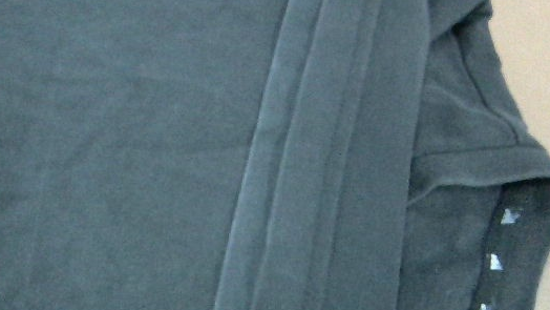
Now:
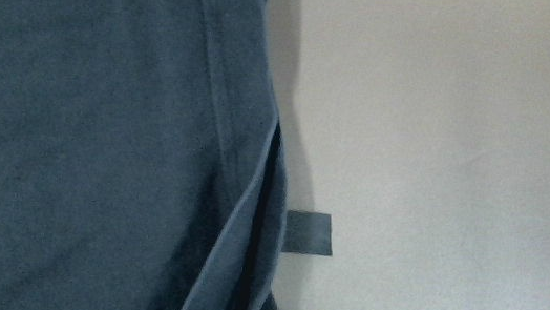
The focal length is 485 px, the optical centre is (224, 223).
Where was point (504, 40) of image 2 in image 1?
out of view
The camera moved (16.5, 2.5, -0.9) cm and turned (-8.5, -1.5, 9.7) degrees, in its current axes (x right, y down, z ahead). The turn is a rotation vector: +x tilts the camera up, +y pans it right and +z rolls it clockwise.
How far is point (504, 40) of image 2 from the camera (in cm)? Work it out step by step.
In image 1: out of view, so can't triangulate
Depth by eye ≈ 20.0 cm
